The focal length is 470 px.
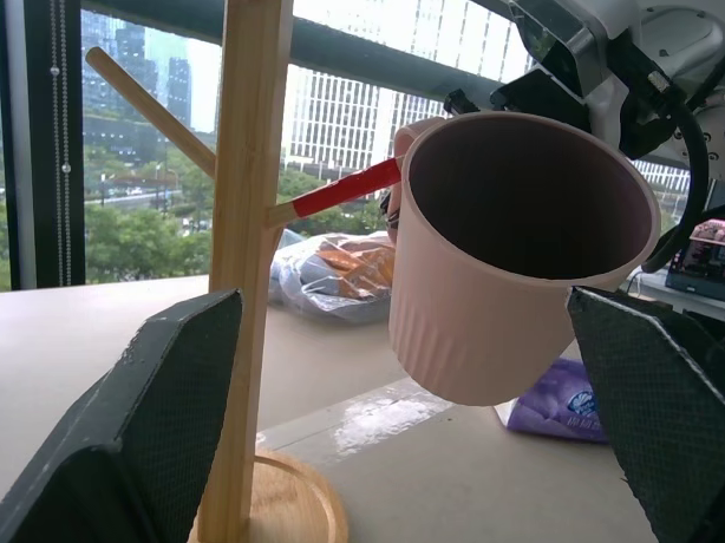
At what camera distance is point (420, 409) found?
40.1cm

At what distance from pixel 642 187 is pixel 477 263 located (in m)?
0.069

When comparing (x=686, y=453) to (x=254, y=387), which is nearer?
(x=686, y=453)

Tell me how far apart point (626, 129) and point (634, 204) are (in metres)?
0.100

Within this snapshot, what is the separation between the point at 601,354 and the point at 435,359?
0.299 ft

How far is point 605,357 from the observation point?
8.6 centimetres

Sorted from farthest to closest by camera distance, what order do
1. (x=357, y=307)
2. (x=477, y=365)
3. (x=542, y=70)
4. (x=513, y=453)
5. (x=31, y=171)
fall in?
(x=31, y=171) > (x=357, y=307) > (x=513, y=453) > (x=542, y=70) > (x=477, y=365)

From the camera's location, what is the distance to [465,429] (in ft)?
1.250

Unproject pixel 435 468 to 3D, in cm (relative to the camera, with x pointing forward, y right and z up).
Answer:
(32.6, 5.1, -13.9)

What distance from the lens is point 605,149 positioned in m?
0.159

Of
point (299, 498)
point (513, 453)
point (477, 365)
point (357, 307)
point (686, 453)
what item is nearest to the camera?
point (686, 453)

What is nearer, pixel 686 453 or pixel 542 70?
pixel 686 453

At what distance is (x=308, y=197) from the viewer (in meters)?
0.193

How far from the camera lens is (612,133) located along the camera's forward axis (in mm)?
218

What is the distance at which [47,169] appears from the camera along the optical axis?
75.6 centimetres

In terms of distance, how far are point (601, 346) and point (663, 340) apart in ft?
0.061

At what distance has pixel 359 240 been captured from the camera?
627mm

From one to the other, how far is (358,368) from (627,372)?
0.393 m

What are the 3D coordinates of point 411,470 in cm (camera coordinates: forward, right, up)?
(32.0, 3.4, -13.8)

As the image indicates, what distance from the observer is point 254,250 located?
195mm

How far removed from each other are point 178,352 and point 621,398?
2.93 inches

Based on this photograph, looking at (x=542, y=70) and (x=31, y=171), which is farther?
(x=31, y=171)

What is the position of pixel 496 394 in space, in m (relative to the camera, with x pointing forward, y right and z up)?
(0.180, 0.052, -0.048)
